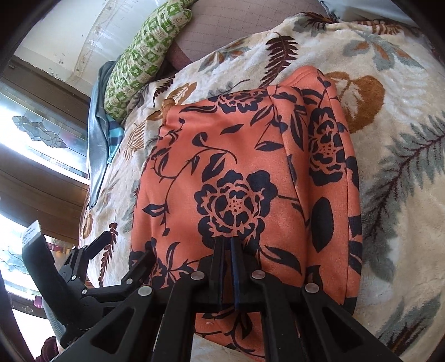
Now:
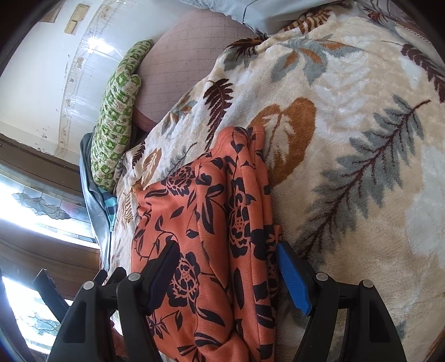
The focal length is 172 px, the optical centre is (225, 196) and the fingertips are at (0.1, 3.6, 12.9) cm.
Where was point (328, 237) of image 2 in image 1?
[401, 190]
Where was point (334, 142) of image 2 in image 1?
[398, 120]
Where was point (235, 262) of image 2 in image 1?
[320, 191]
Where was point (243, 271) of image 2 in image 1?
[335, 200]
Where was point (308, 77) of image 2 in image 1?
[377, 65]
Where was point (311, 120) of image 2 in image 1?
[380, 96]
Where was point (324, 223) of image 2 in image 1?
[397, 176]
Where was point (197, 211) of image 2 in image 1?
[283, 122]
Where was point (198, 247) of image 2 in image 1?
[280, 161]
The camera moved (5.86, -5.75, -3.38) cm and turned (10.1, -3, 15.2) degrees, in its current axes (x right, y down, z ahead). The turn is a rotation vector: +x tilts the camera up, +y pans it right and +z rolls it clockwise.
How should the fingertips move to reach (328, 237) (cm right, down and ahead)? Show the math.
In image 1: (401, 190)
Lens distortion: too large to triangulate
Estimated depth ≈ 11.0 cm
Right of the camera ≈ 7.7 cm
Down from the camera ≈ 3.1 cm
Offset = (right, down, depth) - fingertips = (7.7, 3.1, 11.0) - (0.1, 3.6, 12.9) = (7.6, -0.5, -1.9) cm
Between the fingers? no
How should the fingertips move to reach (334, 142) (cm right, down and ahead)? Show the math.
In image 1: (398, 120)
Lens distortion: too large to triangulate
Estimated depth ≈ 13.7 cm
Right of the camera ≈ 10.6 cm
Down from the camera ≈ -5.3 cm
Offset = (right, down, depth) - fingertips = (10.6, -5.3, 13.7) - (0.1, 3.6, 12.9) = (10.5, -8.9, 0.8) cm
Between the fingers? no
